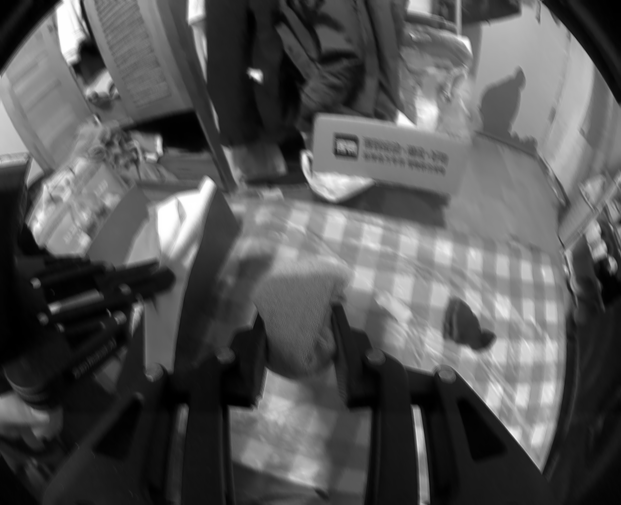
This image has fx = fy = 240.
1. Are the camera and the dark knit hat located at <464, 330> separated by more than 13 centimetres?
Yes
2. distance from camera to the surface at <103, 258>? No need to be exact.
About 33 centimetres
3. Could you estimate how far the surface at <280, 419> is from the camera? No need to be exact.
About 24 centimetres
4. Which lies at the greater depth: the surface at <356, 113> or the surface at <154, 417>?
The surface at <356, 113>
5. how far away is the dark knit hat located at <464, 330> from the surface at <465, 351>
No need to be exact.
About 5 centimetres
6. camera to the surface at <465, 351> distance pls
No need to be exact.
About 26 centimetres
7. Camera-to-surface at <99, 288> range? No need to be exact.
About 12 centimetres
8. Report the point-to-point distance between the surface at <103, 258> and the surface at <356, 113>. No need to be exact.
About 60 centimetres
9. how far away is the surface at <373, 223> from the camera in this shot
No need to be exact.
About 37 centimetres
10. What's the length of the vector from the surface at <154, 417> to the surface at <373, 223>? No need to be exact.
About 37 centimetres
